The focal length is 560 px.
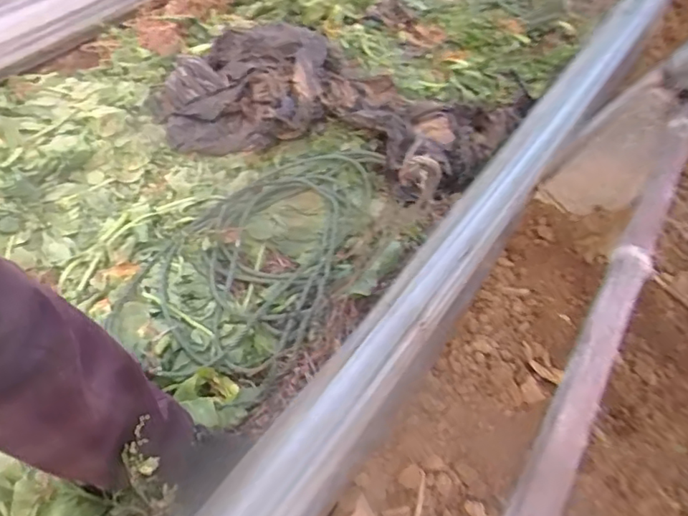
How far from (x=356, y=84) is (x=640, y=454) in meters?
0.86

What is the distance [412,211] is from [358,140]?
21.9cm

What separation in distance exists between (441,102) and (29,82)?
3.043 feet

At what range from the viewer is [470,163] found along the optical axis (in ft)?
3.29

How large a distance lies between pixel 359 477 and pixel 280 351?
9.92 inches

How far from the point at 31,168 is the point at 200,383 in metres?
0.59

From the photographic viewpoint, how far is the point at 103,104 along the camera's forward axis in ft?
3.82

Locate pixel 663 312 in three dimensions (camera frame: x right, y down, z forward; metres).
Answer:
(0.414, 0.071, 0.731)

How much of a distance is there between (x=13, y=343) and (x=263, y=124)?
0.82 meters

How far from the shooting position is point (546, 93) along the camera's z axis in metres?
1.09

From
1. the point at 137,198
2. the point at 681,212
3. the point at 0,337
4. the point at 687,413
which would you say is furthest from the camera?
the point at 137,198

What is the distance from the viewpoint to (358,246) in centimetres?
95.4

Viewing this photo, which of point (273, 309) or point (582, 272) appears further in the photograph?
point (273, 309)

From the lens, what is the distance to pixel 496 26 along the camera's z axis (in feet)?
4.56

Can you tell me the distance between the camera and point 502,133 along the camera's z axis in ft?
3.29

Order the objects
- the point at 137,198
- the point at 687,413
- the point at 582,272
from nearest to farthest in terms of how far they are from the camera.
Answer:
the point at 687,413 → the point at 582,272 → the point at 137,198

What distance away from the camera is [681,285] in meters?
0.80

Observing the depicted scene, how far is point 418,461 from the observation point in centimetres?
62.4

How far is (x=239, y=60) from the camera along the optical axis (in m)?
1.25

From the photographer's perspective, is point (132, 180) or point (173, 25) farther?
point (173, 25)

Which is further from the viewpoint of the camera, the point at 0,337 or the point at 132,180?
the point at 132,180

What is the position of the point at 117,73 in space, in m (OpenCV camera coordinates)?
(-0.510, -0.415, 1.265)

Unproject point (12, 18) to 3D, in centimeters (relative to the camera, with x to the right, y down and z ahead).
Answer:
(-79.7, -57.5, 135.4)
